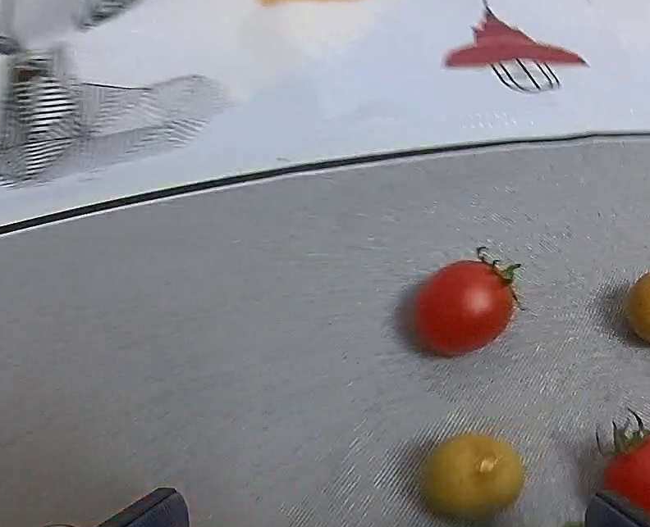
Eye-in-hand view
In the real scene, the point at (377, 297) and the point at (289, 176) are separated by 70mm, point to point.
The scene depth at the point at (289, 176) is 257mm.
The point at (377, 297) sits 219mm from the camera.
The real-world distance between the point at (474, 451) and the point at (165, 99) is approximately 222mm.
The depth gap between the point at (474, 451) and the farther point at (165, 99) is 125mm.
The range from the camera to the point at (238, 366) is 205mm.
